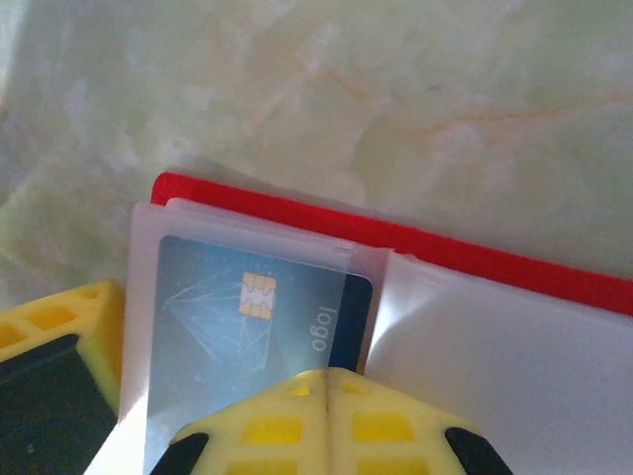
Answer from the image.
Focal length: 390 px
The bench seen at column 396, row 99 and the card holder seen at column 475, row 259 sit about four centimetres from each other.
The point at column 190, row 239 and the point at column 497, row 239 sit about seven centimetres from each other.
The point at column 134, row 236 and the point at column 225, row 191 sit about three centimetres from each other.
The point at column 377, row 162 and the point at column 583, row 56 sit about four centimetres from each other.
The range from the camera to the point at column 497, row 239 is eight centimetres.
